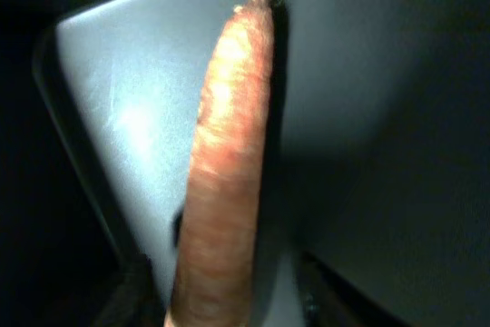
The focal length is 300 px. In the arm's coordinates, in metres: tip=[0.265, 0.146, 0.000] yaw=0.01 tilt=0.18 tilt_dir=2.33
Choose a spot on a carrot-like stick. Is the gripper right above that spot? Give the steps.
Carrot-like stick: at (211, 293)
Where the gripper would land: (217, 268)
Gap right in the image ~ 0.001 m
Gap up in the image ~ 0.006 m (measured in the arm's xy plane; from this camera angle, the point appears below the landing spot)
Image right, in the arm's axes = (cos(yaw), sin(yaw)) = (cos(0.01), sin(0.01)) = (1.000, 0.010)
Image up, in the arm's axes = (-sin(yaw), cos(yaw)) = (-0.010, 1.000)
Move = gap right * image right + gap up * image up = 0.001 * (1.000, 0.010) + 0.006 * (-0.010, 1.000) = (0.001, 0.006) m
New position = tip + move = (0.265, 0.146) + (0.001, 0.006) = (0.266, 0.152) m
Length of the move = sqrt(0.001**2 + 0.006**2) = 0.006 m
Lined up (within 0.02 m)? 0.006 < 0.02, so yes
